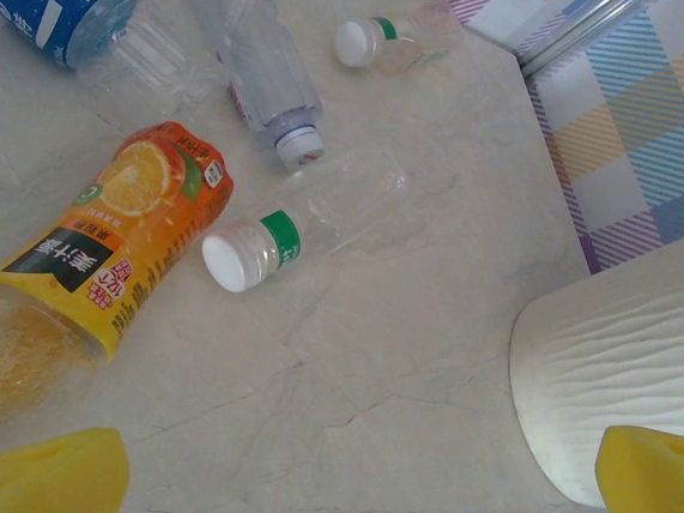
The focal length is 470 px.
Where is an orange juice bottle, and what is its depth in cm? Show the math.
Position in the image: (59, 308)
Endpoints: (48, 229), (133, 319)
Span in pixels = √((133 − 48)² + (319 − 229)²) = 124 px
Physical span ≈ 5.4 cm
Distance from the camera = focal length × physical span ÷ span in pixels = 470 × 5.4 ÷ 124 = 20.5 cm
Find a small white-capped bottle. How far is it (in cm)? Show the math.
Position in the image: (410, 36)
Endpoints: (389, 12), (408, 69)
Span in pixels = √((408 − 389)² + (69 − 12)²) = 60 px
Physical span ≈ 5.8 cm
Distance from the camera = focal length × physical span ÷ span in pixels = 470 × 5.8 ÷ 60 = 45.4 cm
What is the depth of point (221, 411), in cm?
27.6
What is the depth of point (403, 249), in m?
0.420
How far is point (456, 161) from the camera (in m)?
0.522
